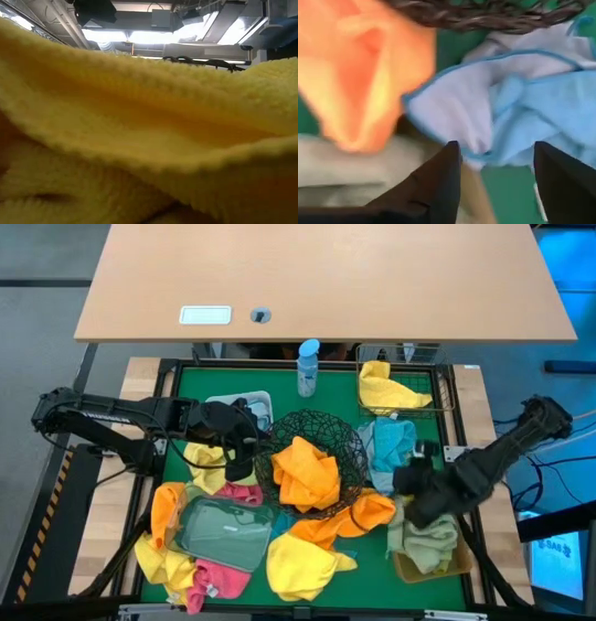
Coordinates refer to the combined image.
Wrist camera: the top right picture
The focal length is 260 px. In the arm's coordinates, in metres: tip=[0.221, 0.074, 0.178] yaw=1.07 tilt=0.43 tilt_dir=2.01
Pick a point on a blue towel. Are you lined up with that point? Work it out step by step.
Blue towel: pixel (546, 114)
Where the gripper would land: (449, 132)
Error right in the image ≈ 0.110 m
Error up in the image ≈ 0.015 m
Image right, in the arm's axes = (cos(yaw), sin(yaw)) = (cos(1.07), sin(1.07)) = (0.480, 0.877)
Image up, in the arm's axes = (-sin(yaw), cos(yaw)) = (-0.877, 0.480)
Move = error right × image right + error up × image up = 0.110 × (0.480, 0.877) + 0.015 × (-0.877, 0.480) = (0.040, 0.104) m
Goal = tip + move = (0.221, 0.074) + (0.040, 0.104) = (0.261, 0.178) m
Distance to move = √(0.040² + 0.104²) = 0.111 m
Lined up (within 0.02 m)? 0.111 ≥ 0.02, so no
